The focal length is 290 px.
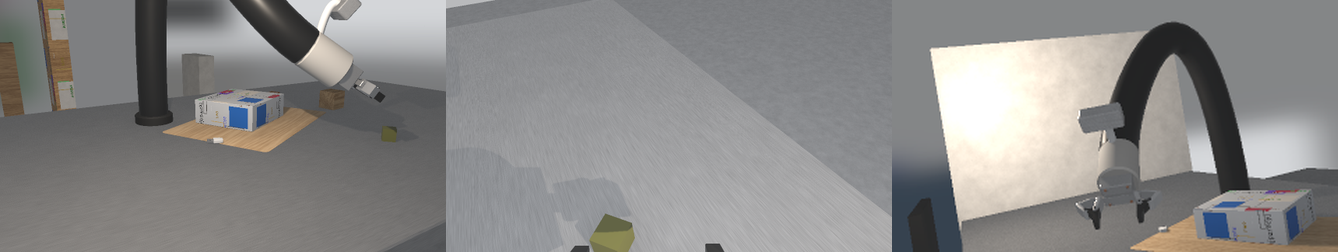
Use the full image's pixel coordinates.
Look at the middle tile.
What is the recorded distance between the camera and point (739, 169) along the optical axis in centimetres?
30.8

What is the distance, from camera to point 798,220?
261mm

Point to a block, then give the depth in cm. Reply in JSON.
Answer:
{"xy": [612, 235], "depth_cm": 22.9}

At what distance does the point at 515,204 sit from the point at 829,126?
1857 mm

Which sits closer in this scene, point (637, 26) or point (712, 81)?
point (712, 81)

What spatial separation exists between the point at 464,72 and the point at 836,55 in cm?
265.4

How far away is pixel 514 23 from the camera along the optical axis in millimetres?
628

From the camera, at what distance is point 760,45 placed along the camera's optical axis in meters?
2.590

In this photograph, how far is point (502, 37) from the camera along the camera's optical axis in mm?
575

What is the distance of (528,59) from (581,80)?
5.07 inches

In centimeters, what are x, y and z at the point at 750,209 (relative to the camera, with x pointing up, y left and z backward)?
(-7.8, -7.6, -27.1)

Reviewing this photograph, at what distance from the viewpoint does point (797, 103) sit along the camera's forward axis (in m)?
1.940

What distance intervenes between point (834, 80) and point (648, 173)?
2.250 m

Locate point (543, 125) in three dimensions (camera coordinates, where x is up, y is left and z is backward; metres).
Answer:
(0.001, 0.162, -0.370)

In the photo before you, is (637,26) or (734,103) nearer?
(734,103)

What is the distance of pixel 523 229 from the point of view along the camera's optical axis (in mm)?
261

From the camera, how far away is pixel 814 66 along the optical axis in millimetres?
2295

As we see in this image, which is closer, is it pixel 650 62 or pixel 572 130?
pixel 572 130
